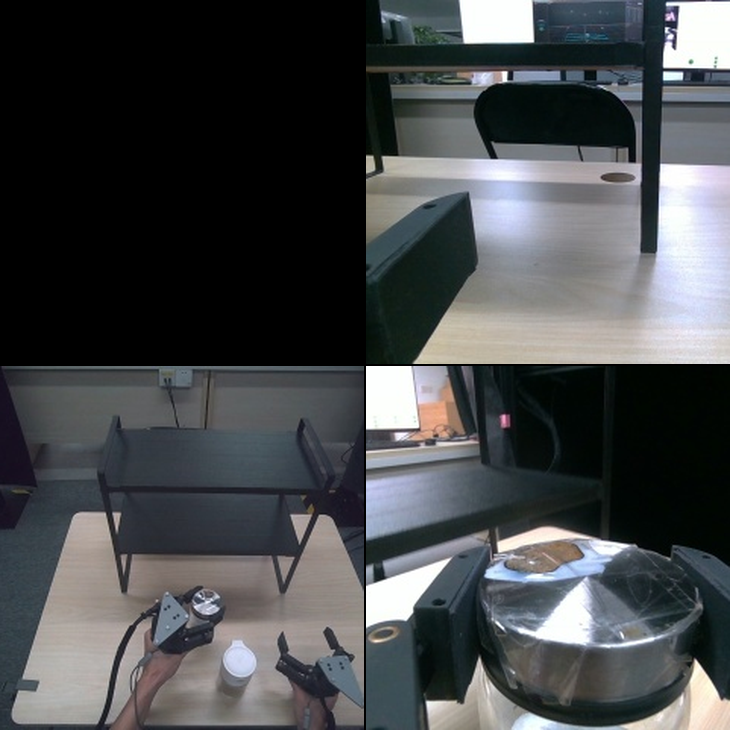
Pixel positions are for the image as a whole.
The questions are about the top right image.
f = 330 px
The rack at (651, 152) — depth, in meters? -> Around 0.212 m.
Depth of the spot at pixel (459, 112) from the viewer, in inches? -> That's 67.3 in.
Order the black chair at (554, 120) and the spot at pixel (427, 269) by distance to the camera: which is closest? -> Pretty sure it's the spot at pixel (427, 269).
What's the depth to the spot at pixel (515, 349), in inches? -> About 7.0 in from the camera.
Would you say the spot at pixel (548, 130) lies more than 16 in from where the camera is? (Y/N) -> Y.
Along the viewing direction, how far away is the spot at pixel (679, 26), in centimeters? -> That's 164.6 cm.
